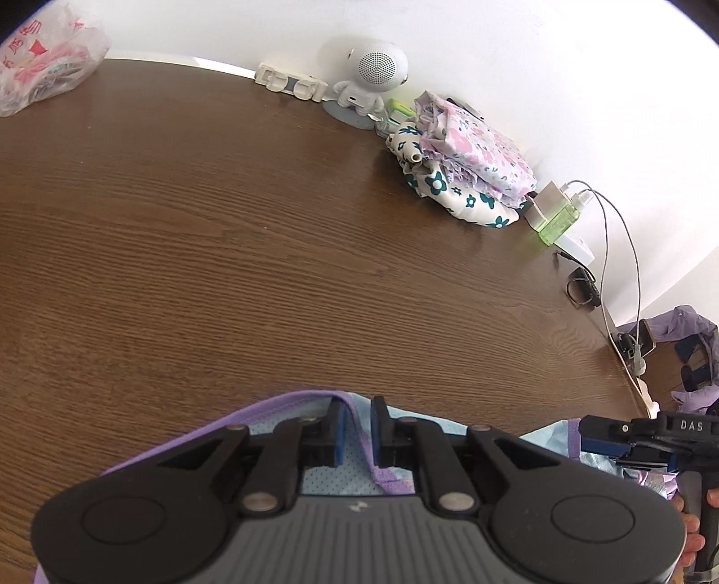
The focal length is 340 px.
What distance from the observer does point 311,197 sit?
0.868 ft

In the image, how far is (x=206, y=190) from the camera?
21.5 cm

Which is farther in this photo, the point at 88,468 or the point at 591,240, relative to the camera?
the point at 591,240

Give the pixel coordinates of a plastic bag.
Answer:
[45,59]

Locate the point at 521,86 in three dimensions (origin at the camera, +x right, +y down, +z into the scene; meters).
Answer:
(0.268, -0.393, 0.398)

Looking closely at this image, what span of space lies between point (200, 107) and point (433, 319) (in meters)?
0.324

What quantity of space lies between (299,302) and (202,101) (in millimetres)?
288

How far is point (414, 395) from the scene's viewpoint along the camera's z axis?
0.667 ft

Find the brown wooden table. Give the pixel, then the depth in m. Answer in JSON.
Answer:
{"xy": [270, 252], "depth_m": 0.211}

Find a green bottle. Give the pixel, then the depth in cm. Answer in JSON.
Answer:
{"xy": [562, 216], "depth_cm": 47.9}

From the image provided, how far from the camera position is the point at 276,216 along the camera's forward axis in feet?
0.765

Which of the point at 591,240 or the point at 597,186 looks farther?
the point at 591,240

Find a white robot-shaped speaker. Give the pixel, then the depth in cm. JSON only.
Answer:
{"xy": [373, 77], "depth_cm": 34.7}

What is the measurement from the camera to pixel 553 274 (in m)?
0.449

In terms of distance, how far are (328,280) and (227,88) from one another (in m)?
0.324

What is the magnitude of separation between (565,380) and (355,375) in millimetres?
252

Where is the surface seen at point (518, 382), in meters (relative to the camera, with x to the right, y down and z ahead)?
(0.137, 0.048, 0.262)

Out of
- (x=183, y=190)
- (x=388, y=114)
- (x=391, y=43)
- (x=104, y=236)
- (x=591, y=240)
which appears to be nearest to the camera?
(x=104, y=236)

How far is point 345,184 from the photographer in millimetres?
299

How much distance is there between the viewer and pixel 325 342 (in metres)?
0.195

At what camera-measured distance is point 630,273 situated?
0.806m
